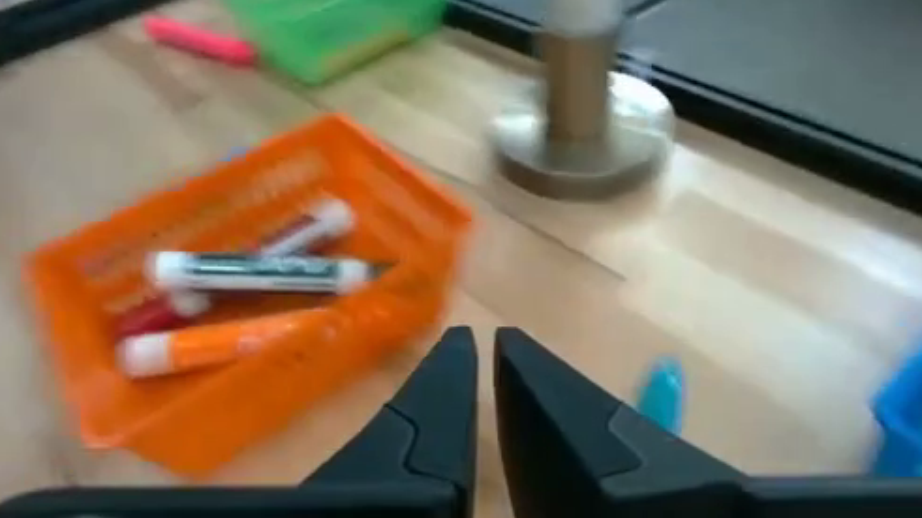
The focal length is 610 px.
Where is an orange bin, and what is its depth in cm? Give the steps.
Location: (188, 417)
Edges: (65, 388), (457, 202)
Size in the image = √((457 - 65)² + (388 - 202)²) = 434 px
Physical size ≈ 15.4 cm
Depth = focal length × physical size / size in the image = 610 × 15.4 / 434 = 21.6 cm
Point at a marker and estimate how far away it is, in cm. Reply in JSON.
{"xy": [181, 269], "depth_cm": 26.3}
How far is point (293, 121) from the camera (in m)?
0.41
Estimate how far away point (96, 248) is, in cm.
25.9
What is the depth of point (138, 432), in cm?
18.8
